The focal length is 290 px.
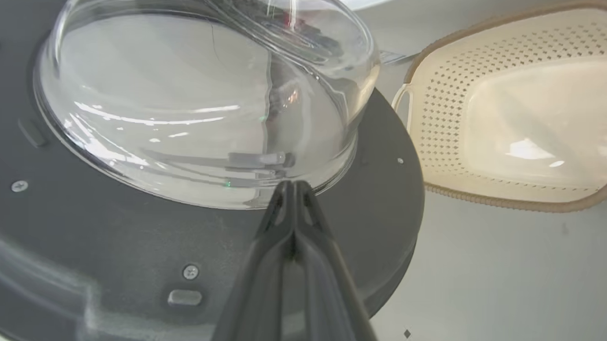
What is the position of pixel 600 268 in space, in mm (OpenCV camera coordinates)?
(340, 113, 339)

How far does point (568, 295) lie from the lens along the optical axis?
36.3 centimetres

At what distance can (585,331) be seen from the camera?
342 millimetres

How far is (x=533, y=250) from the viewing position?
0.406 m

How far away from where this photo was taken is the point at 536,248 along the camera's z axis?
40.3 cm

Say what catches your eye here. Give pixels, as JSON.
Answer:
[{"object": "glass bowl", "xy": [202, 99]}, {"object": "basket", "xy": [538, 123]}]

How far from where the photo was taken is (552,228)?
389 millimetres

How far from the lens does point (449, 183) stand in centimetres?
41.5

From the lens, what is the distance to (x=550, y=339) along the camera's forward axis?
0.373m

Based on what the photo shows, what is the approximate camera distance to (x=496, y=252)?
0.449m

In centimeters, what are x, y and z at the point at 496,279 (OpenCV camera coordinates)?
(28.5, 16.1, 44.3)
